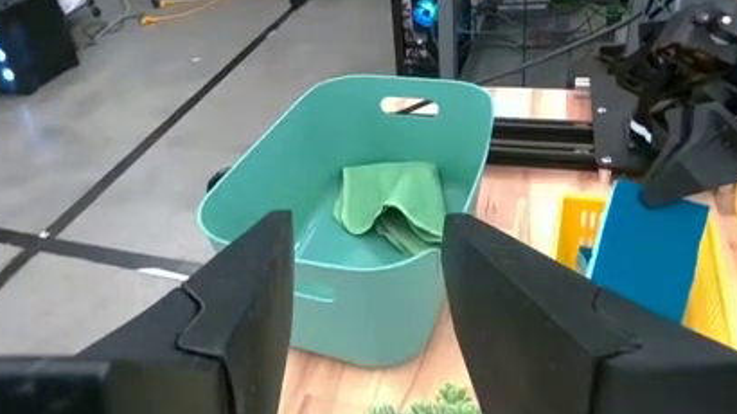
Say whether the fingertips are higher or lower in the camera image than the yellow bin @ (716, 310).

higher

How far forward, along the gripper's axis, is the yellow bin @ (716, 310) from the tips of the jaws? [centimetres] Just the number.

23.6

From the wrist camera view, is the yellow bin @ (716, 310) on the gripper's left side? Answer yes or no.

no

